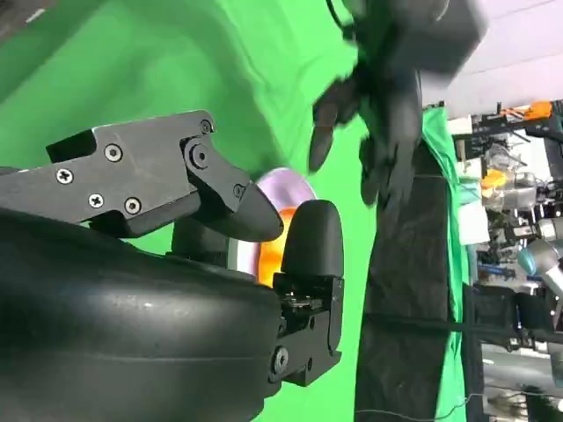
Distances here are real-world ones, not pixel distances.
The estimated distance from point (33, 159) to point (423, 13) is twenty-two centimetres.
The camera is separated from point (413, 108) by twenty-four centimetres.
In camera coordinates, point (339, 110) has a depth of twenty-seven centimetres.
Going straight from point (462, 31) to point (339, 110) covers ten centimetres.
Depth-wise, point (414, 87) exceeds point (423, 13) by five centimetres.
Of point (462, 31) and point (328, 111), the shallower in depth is point (462, 31).
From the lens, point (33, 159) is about eighteen centimetres away.
